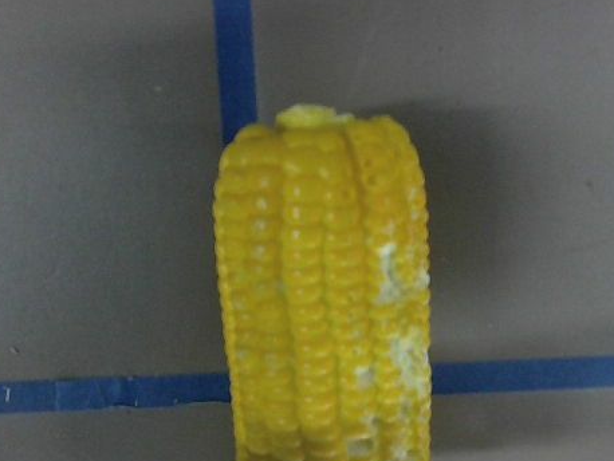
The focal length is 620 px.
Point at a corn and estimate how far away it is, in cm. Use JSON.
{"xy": [321, 207], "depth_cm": 12.8}
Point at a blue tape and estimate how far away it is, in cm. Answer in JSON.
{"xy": [237, 59], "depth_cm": 16.9}
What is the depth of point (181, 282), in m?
0.179
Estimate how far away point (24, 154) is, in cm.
17.2
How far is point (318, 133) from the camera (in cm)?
13.2
